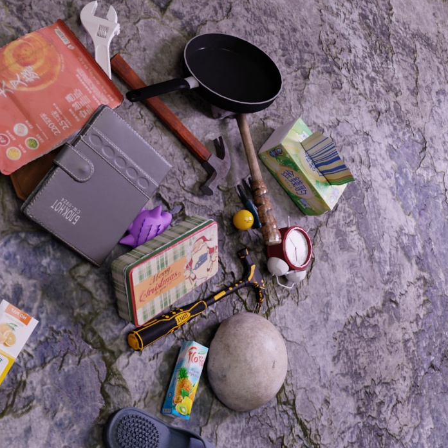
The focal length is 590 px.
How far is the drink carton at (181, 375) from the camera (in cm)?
98.5
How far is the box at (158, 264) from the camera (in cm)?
98.2
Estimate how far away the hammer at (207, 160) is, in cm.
109.9
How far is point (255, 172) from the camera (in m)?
1.159
